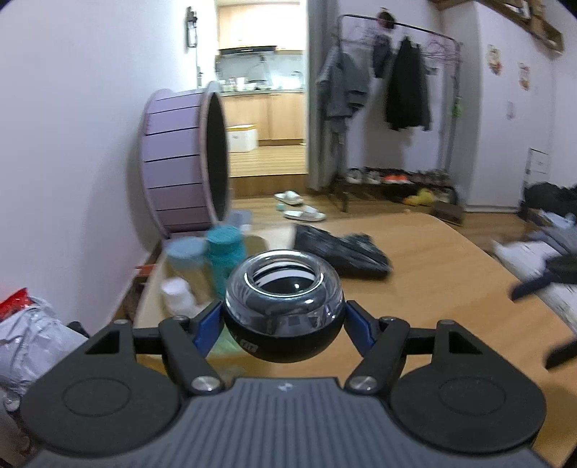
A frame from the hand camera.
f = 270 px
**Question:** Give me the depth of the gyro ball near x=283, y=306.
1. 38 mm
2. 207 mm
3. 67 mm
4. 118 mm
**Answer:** 4.

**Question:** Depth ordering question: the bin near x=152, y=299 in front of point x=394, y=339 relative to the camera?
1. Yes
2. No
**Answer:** 2.

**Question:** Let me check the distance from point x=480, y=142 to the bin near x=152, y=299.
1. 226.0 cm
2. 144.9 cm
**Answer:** 1.

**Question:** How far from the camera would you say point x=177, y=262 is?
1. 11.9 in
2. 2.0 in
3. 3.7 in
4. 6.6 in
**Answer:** 1.

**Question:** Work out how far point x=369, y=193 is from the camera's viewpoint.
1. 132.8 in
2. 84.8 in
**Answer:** 2.

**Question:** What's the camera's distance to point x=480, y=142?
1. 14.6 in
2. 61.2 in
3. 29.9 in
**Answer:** 2.

